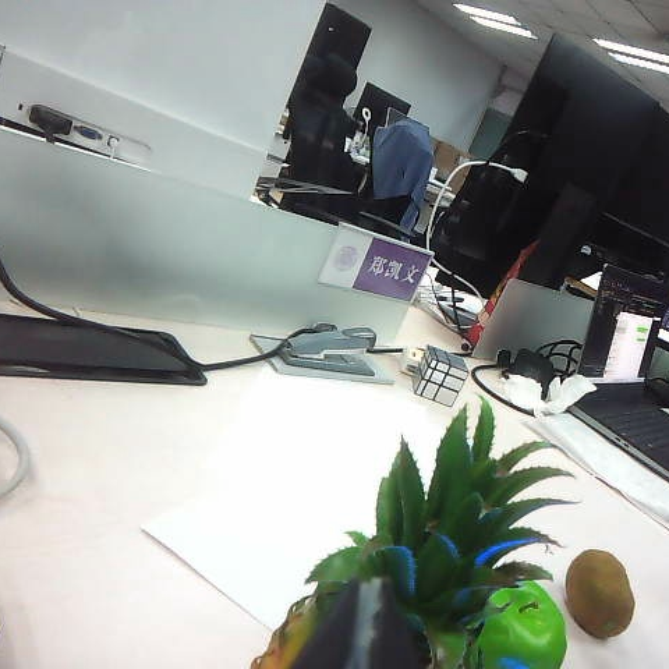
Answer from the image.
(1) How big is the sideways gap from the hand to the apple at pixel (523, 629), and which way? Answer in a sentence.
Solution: Taken left-right from the claw, the apple at pixel (523, 629) is located 66 mm to the right.
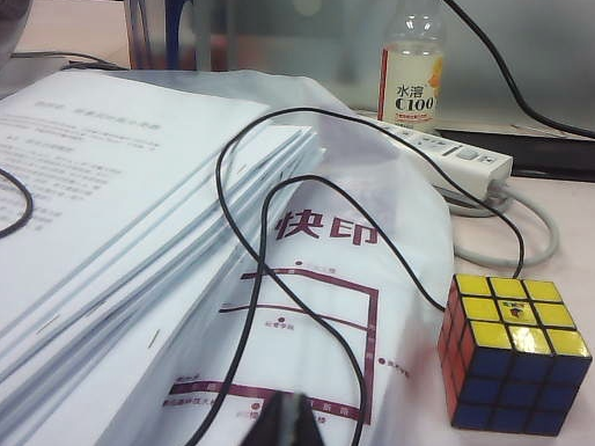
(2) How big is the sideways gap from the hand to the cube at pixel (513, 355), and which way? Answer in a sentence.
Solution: Taken left-right from the claw, the cube at pixel (513, 355) is located 89 mm to the right.
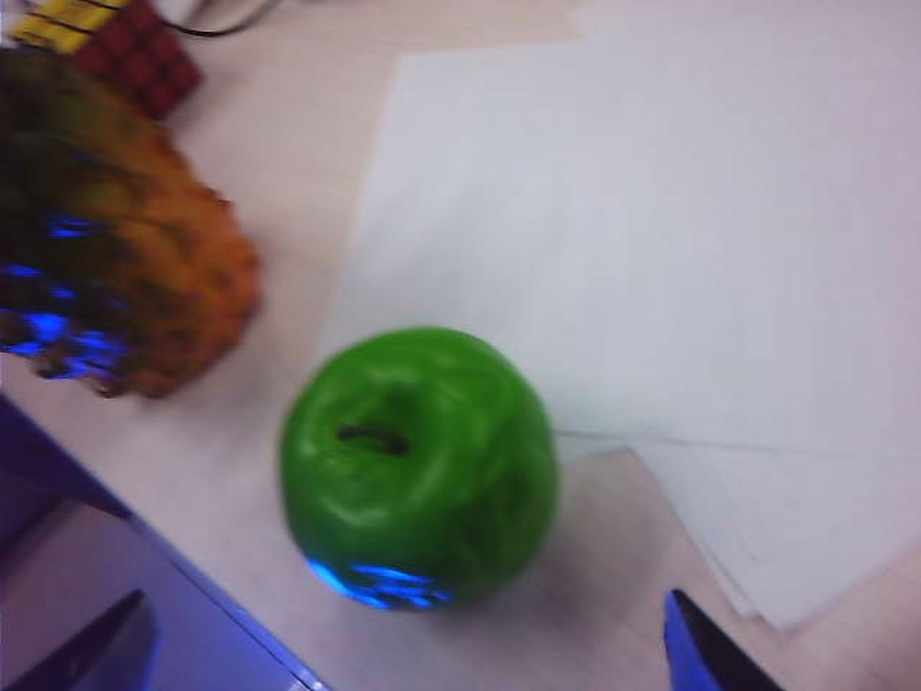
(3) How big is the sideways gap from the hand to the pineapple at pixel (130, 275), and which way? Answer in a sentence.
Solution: Taken left-right from the claw, the pineapple at pixel (130, 275) is located 105 mm to the left.
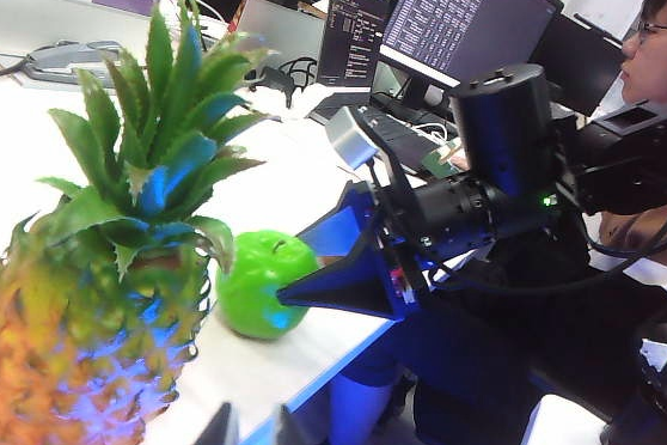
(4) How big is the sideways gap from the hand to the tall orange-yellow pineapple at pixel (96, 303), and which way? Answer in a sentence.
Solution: Taken left-right from the claw, the tall orange-yellow pineapple at pixel (96, 303) is located 74 mm to the left.
